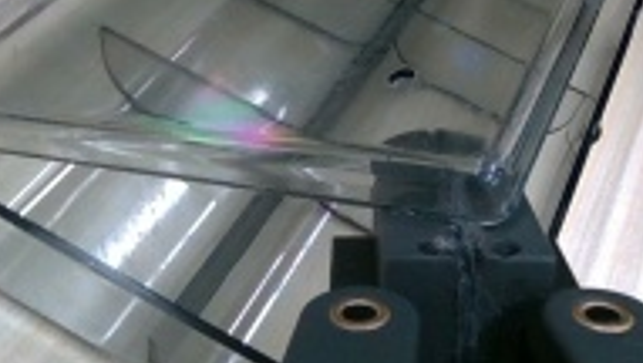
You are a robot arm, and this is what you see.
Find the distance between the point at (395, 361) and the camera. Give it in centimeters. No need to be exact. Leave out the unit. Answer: 7
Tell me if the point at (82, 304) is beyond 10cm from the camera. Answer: Yes.
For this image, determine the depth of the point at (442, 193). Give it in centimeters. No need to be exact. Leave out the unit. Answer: 9
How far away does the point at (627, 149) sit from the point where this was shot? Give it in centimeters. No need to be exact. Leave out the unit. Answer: 23
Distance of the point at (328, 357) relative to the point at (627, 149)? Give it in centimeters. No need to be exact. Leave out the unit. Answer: 19
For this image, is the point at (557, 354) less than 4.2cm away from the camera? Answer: No.
